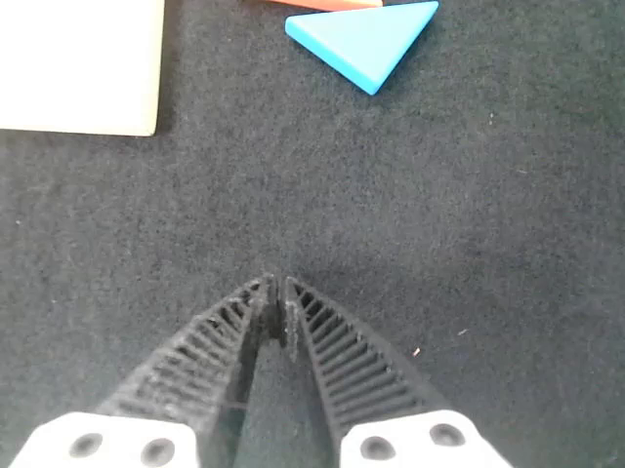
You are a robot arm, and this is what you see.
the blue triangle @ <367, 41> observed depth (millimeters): 149
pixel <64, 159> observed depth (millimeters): 154
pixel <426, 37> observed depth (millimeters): 159
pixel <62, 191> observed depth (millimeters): 154
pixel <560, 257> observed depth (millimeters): 159
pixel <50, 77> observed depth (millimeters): 147
